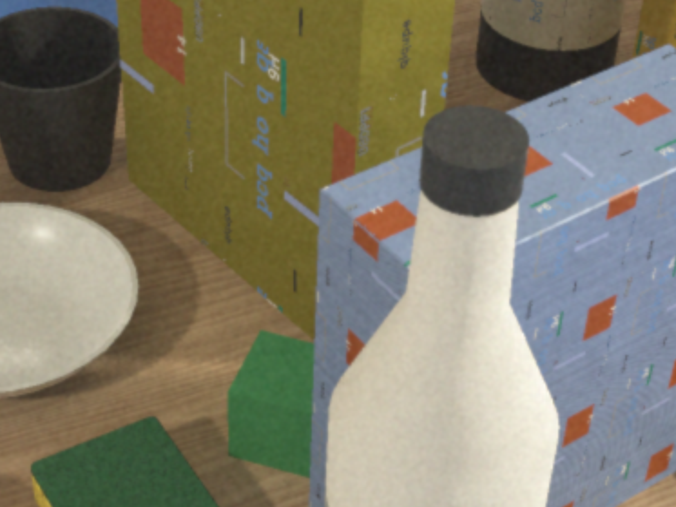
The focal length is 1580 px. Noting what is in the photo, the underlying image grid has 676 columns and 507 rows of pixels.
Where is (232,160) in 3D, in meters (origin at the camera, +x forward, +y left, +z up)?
(0.801, 0.053, 0.047)

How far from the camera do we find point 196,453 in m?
0.751

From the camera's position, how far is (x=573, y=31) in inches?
37.22

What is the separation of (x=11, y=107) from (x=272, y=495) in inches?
10.51

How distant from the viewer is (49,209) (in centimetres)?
83.7

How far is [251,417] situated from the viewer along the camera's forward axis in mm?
728

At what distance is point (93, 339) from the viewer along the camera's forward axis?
793 millimetres

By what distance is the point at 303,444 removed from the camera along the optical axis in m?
0.728

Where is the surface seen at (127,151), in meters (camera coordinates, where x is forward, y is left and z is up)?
(0.892, 0.119, 0.058)

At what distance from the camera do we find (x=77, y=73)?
918 mm

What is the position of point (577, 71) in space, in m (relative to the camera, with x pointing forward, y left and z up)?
(0.966, -0.146, 0.111)

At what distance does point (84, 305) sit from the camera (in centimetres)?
81.7

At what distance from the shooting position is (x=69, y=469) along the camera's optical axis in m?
0.707
